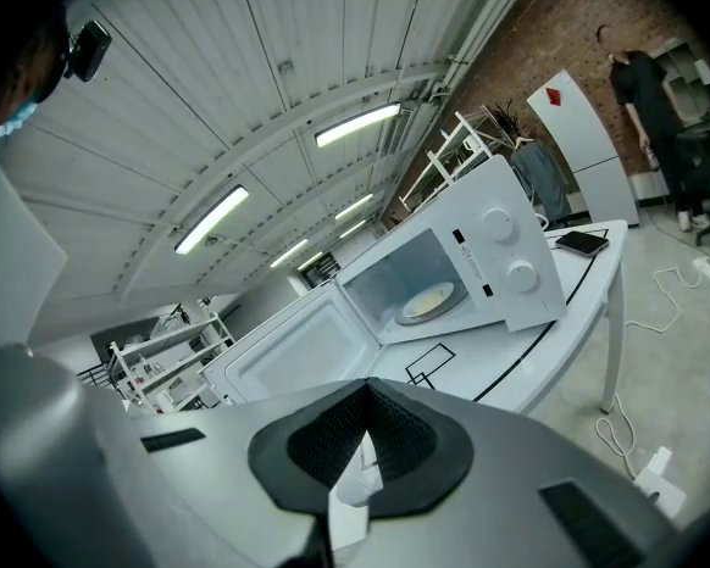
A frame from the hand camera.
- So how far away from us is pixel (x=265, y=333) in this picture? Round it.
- 32 cm
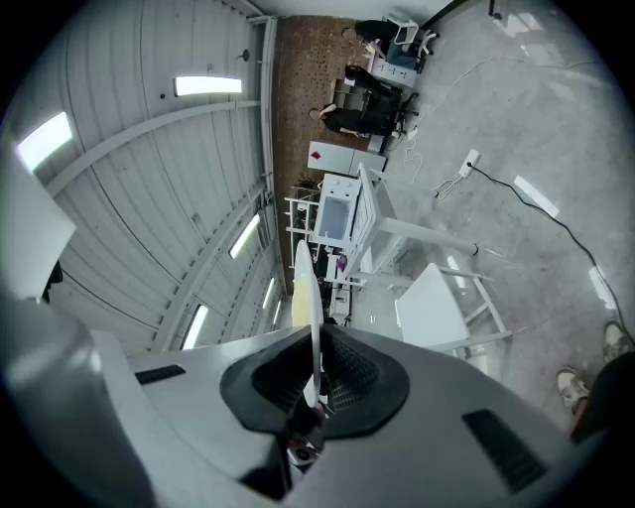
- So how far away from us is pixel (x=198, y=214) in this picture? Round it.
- 226 cm
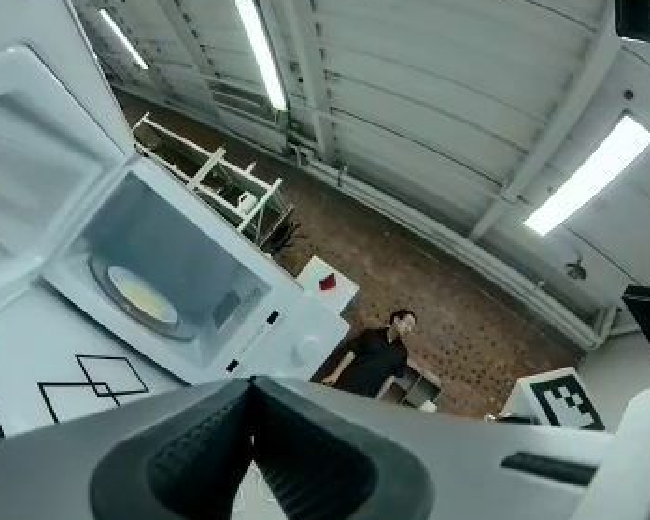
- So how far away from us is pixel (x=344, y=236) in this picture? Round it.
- 344 cm
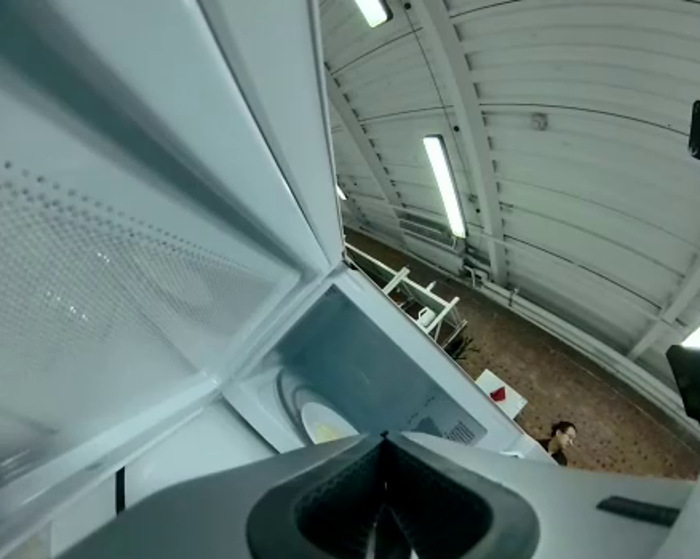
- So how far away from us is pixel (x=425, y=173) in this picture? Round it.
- 297 cm
